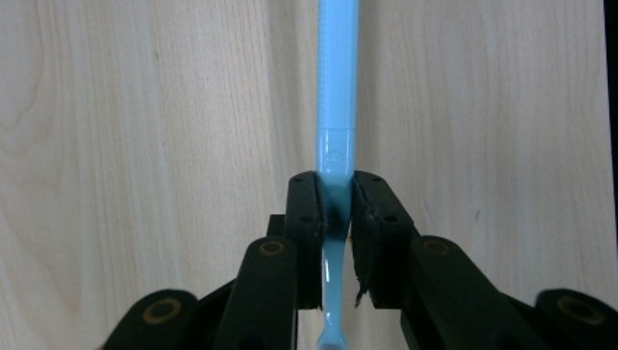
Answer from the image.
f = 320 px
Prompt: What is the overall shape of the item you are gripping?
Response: Long and narrow

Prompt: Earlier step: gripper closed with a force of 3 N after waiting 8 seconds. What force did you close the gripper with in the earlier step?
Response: 3 N

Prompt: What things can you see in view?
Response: A slim plastic item, gripper fingers, a wood-grain surface

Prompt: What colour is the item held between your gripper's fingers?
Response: The item is light blue.

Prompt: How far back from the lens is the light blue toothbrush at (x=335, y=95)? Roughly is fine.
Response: 9 cm

